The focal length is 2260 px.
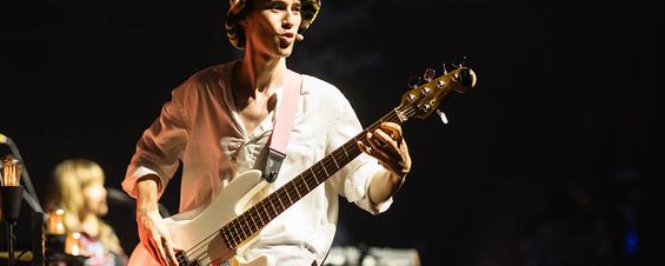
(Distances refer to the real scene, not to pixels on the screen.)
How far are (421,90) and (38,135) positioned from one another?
10294mm

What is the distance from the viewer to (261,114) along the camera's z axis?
816cm

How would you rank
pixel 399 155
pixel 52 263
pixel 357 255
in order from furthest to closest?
pixel 357 255
pixel 52 263
pixel 399 155

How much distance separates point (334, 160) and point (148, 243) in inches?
30.5

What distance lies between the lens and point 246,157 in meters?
8.02

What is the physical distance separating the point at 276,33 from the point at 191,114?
0.56 metres

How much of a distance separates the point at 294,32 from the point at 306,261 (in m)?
0.93

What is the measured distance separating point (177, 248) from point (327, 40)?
44.0 feet

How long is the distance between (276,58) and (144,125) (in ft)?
33.7

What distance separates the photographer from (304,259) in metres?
7.69

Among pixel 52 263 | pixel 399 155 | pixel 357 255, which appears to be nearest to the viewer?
pixel 399 155

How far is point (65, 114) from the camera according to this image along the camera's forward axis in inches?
703

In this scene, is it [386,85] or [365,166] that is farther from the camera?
[386,85]

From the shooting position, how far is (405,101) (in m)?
7.86

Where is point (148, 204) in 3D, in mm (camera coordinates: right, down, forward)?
(-666, 258, 8194)

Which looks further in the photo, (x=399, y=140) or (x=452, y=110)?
(x=452, y=110)

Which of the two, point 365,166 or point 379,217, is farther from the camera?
point 379,217

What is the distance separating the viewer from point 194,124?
27.3 feet

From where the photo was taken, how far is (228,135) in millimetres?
8102

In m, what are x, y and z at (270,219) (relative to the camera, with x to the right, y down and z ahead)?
(-0.21, 0.30, 7.71)

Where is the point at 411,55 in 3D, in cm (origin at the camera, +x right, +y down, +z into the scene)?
(74, -72, 2121)

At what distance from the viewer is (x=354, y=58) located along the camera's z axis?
2119 cm

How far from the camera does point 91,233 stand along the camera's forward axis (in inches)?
635
